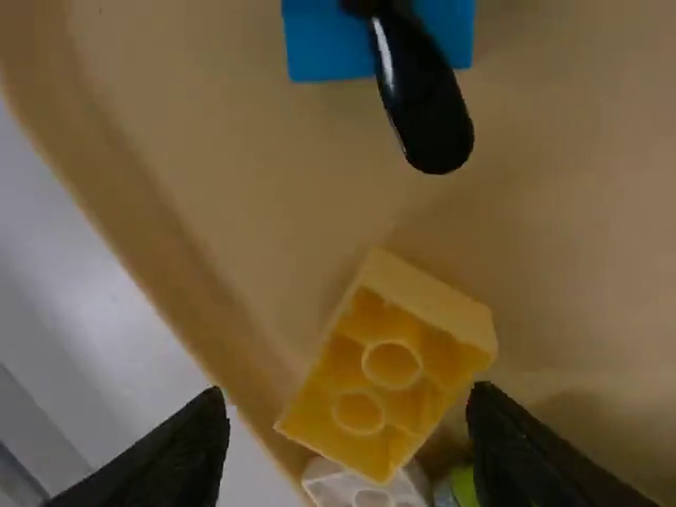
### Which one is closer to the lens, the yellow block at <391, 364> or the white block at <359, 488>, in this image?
yellow block

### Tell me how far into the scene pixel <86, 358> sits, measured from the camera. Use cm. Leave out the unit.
14.4

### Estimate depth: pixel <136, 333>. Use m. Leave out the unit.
0.135

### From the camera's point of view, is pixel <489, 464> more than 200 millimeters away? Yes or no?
no

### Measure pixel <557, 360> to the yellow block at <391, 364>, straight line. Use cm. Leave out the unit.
4.8

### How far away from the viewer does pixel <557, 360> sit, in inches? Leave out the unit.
4.3

